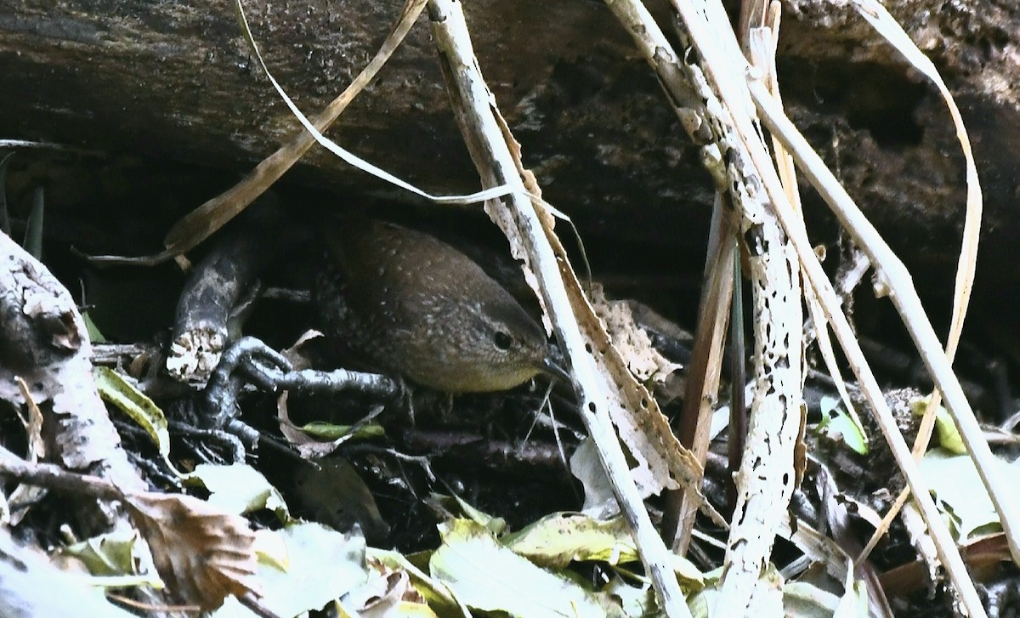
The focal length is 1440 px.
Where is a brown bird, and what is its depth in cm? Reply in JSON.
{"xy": [425, 311], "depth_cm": 46.9}
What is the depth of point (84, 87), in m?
0.414
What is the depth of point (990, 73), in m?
0.467
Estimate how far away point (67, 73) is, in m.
0.410
